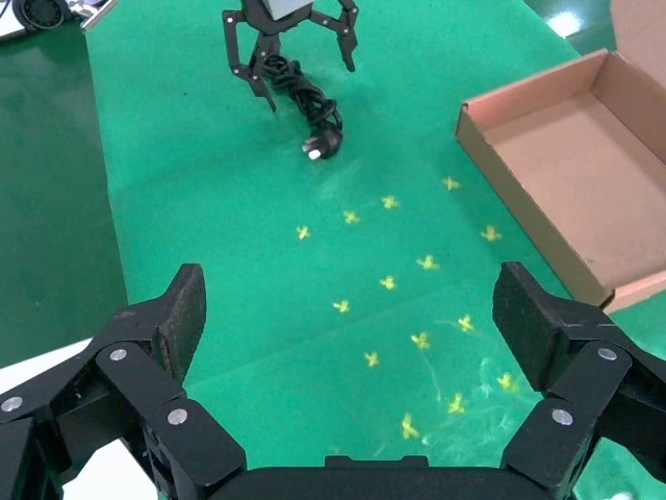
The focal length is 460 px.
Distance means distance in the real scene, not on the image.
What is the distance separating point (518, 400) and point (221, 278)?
280mm

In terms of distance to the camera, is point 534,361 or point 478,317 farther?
point 478,317

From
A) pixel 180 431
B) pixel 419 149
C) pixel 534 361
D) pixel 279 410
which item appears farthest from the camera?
pixel 419 149

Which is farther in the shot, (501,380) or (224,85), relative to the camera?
(224,85)

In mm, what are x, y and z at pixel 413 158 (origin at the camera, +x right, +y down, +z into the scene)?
(88, -99, 499)

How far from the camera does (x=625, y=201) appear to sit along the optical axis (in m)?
0.46

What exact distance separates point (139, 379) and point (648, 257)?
477 millimetres

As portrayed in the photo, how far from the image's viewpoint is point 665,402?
0.09 metres

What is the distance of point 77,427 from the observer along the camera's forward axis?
0.298ft

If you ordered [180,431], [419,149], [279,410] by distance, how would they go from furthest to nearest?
[419,149]
[279,410]
[180,431]

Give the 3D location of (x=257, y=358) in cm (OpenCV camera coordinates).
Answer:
(-6.5, 9.4, 38.9)

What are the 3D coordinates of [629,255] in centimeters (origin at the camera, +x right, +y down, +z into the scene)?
(27.8, 0.5, 43.0)

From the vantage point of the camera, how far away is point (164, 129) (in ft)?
1.73

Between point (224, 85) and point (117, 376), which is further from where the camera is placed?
point (224, 85)

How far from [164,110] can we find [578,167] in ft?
1.55

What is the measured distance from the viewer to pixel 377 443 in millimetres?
354

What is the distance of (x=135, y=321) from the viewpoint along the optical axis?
0.366 ft

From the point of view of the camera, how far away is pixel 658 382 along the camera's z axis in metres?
0.10

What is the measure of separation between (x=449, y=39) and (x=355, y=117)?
18.9cm

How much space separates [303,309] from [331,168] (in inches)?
6.60

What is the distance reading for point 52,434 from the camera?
0.09m

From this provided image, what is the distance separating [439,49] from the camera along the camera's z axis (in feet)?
1.94

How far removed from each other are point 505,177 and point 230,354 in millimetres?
311
